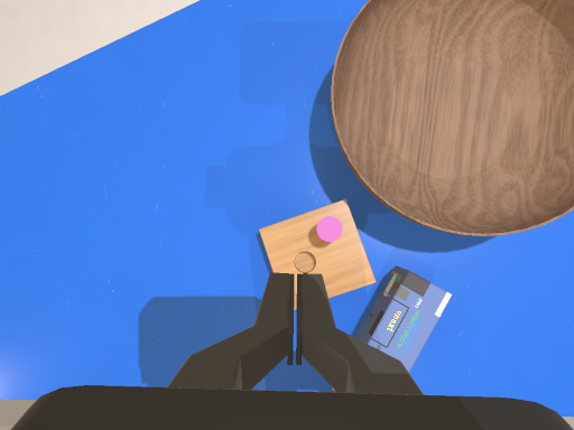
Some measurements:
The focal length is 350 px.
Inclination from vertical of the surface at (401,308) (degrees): 90
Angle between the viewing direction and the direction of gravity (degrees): 7
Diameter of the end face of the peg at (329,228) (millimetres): 15
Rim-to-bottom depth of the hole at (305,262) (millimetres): 7
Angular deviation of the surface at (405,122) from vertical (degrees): 90
